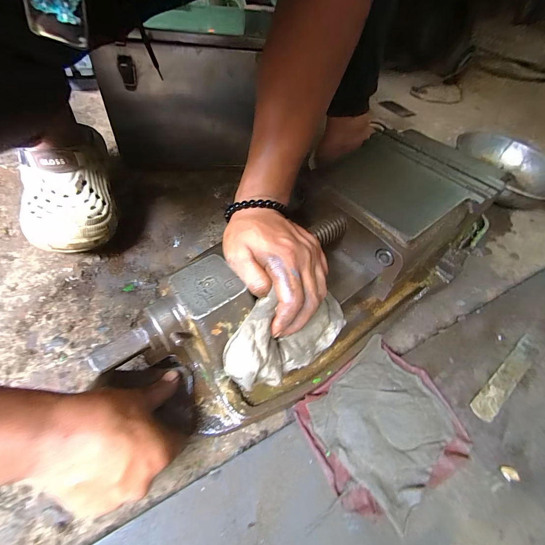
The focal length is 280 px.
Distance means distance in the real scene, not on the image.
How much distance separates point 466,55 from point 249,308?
1.64 metres

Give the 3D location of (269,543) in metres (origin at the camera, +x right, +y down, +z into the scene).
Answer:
(-0.003, 0.228, 0.224)

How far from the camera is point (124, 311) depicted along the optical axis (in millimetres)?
359

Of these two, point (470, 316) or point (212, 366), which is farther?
point (470, 316)

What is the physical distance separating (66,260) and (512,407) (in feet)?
1.97

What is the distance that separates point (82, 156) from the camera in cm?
38.1

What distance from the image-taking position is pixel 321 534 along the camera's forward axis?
9.20 inches

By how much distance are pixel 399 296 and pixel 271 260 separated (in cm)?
24.8

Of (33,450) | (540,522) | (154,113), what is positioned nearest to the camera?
(33,450)

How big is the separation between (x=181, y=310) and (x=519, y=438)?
0.38 m

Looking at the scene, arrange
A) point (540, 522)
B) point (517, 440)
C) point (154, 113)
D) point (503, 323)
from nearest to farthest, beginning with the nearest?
point (540, 522) → point (517, 440) → point (503, 323) → point (154, 113)

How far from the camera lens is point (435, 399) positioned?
31.6 cm

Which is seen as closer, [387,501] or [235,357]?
[235,357]

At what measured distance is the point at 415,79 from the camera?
1.20m

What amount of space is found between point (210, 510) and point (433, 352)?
30.8cm

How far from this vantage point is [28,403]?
0.539 feet

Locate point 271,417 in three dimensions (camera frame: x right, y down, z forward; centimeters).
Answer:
(-0.2, 16.0, 29.8)

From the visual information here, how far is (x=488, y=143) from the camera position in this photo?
76.5cm

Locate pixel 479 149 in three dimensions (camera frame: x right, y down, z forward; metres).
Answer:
(0.541, -0.319, 0.765)

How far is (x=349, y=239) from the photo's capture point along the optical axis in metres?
0.35

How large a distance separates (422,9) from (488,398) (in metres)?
1.51

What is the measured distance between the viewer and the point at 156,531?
220mm

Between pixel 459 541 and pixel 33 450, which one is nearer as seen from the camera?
pixel 33 450
